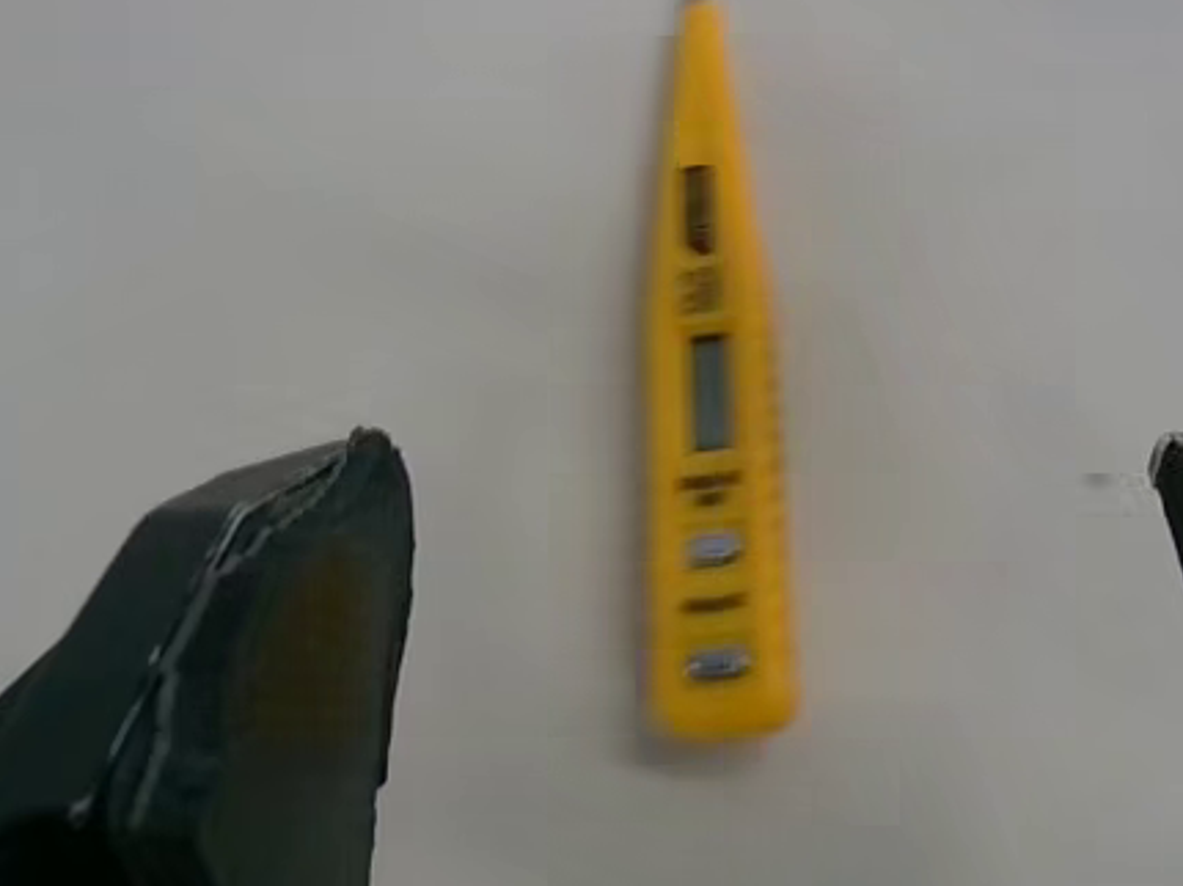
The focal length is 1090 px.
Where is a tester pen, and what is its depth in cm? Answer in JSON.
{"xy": [716, 408], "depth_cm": 14.1}
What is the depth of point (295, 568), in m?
0.070
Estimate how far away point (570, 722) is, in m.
0.129
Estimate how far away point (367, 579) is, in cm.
8.6
